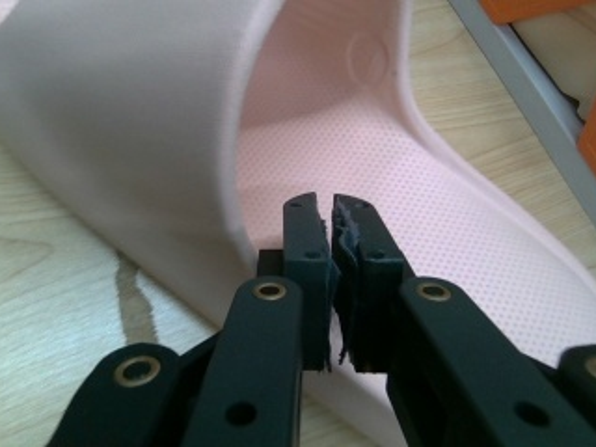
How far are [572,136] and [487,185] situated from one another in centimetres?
4.8

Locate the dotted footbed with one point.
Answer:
[447, 215]

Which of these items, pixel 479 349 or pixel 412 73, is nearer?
pixel 479 349

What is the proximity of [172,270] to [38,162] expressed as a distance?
5.0 centimetres

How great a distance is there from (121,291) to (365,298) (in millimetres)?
79

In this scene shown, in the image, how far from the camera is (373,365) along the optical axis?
84 mm

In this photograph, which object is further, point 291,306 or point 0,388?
point 0,388

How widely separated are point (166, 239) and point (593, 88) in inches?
7.47

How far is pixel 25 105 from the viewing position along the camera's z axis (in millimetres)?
103

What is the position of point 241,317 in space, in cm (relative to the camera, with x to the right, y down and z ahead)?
(-0.9, 1.5, 6.6)

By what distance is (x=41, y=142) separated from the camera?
0.108 metres

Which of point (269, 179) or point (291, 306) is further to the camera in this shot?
point (269, 179)

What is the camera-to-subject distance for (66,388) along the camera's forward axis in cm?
10.8

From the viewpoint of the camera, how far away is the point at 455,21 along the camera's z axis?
0.695 feet

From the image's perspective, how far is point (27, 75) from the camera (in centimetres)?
9.9

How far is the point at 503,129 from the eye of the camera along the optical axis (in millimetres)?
190

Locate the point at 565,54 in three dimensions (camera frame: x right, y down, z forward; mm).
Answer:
(120, -76, 184)

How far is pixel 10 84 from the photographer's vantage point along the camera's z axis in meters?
0.103
